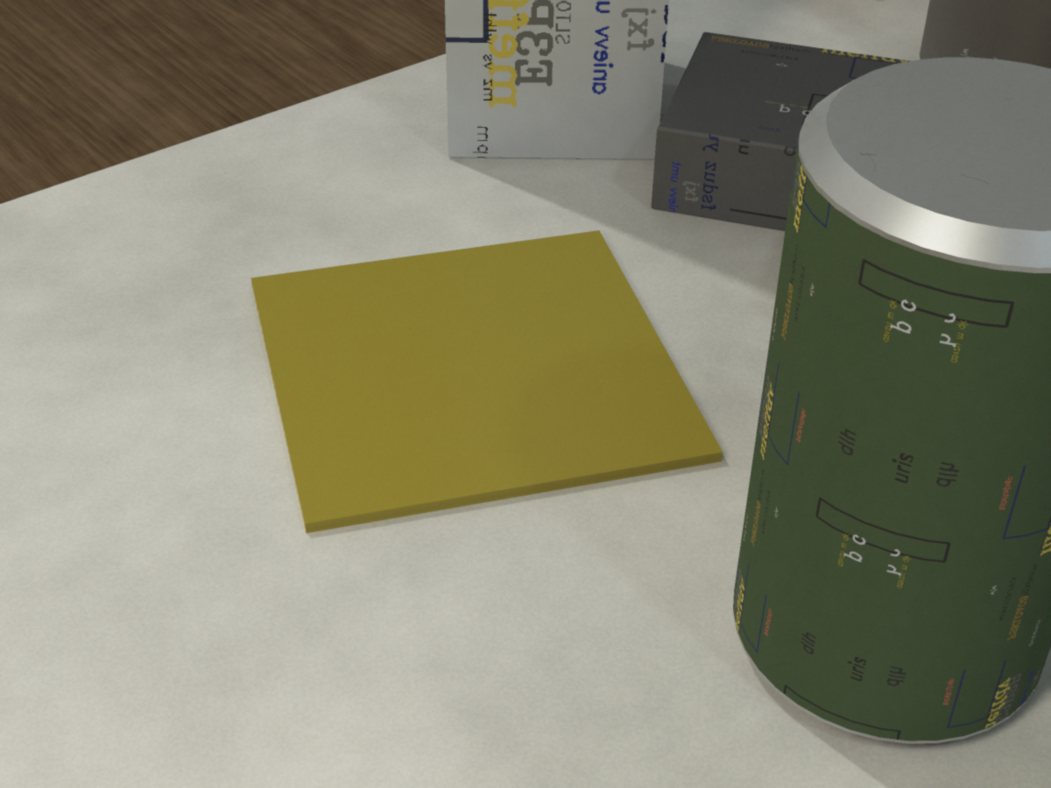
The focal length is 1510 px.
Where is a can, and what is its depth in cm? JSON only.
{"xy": [908, 409], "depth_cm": 25.1}
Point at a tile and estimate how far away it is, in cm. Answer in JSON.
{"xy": [470, 379], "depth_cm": 39.0}
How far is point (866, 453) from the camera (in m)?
0.261
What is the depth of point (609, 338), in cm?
40.5
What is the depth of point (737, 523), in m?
0.355
